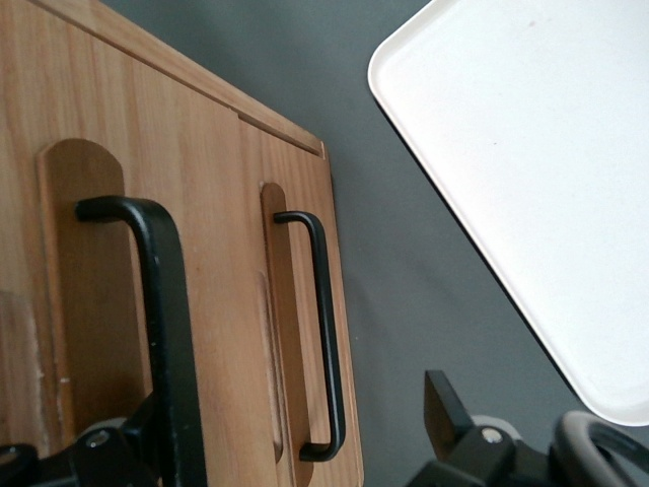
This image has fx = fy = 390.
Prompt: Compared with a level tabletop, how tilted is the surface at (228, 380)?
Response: 89 deg

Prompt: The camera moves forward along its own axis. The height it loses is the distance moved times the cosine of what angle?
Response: 21 deg

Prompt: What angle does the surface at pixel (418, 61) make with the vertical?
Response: 88 deg

